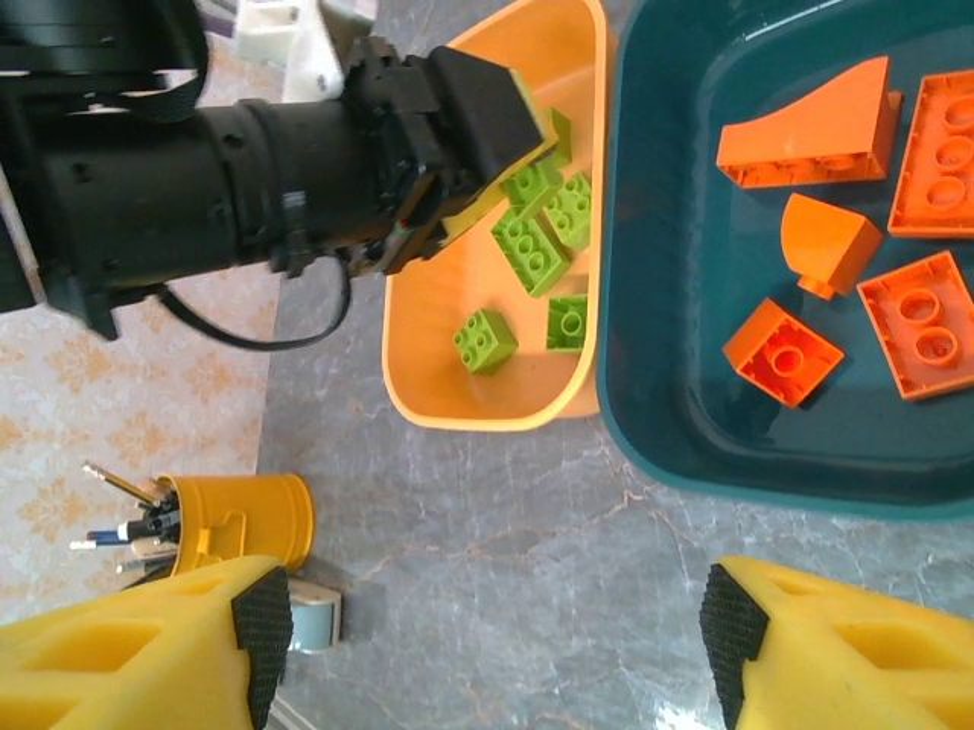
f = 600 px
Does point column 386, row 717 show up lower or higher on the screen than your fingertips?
Lower.

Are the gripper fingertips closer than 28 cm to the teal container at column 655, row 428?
Yes.

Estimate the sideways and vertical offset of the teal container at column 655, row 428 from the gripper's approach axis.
7.3 cm right, 7.3 cm down.

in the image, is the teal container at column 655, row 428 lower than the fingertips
No.

